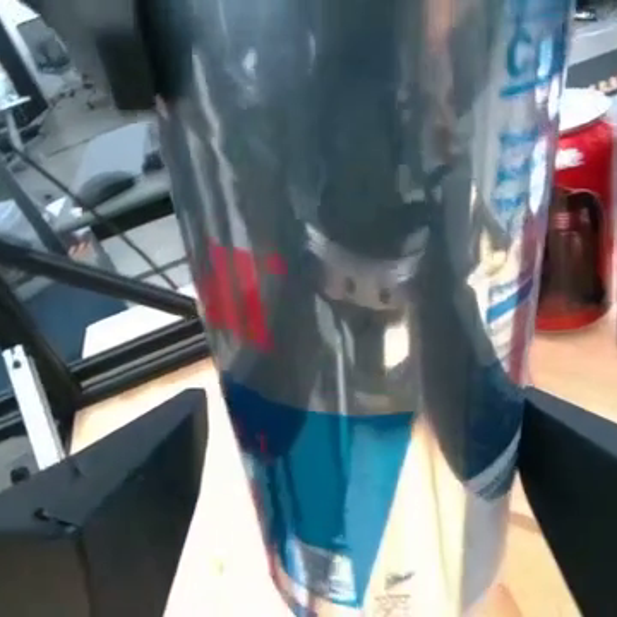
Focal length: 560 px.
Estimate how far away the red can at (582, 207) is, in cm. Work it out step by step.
Real span ≈ 12.4 cm
Endpoints: (571, 327), (594, 92)
Span in the image = √((594 - 571)² + (327 - 92)²) = 236 px
Depth = focal length × real span / span in the image = 560 × 12.4 / 236 = 29.4 cm
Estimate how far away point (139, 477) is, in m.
0.074
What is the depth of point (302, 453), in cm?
7.6
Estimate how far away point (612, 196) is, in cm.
27.4
